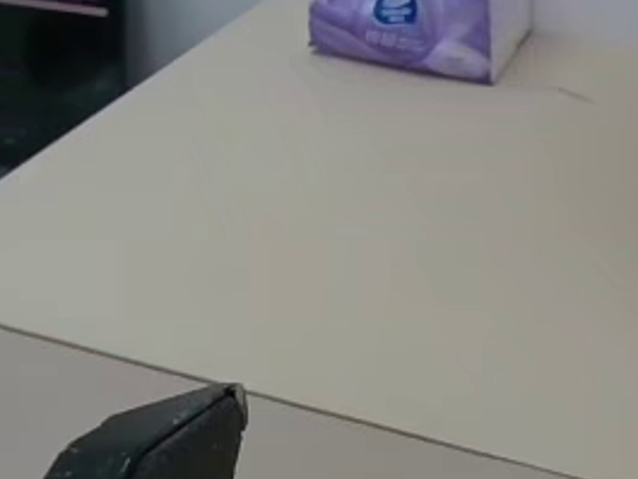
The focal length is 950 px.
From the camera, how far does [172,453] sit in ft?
0.275

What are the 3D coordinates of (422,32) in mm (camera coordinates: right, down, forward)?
(64, -124, 591)

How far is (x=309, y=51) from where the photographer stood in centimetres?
64.0

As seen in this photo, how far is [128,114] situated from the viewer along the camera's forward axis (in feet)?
1.852

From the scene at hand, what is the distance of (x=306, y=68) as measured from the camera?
24.31 inches

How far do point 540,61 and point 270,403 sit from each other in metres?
0.356

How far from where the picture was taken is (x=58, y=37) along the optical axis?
0.796m

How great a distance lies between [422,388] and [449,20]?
0.298 m

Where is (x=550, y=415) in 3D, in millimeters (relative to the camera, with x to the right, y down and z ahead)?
(84, 64, 336)

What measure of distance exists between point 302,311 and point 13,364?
111 mm

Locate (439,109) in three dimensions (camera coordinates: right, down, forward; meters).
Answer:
(0.071, -0.075, 0.562)

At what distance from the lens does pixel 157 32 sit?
80.2 cm

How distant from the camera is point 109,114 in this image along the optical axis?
56.6cm

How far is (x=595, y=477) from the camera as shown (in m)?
0.308

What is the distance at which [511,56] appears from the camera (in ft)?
2.020
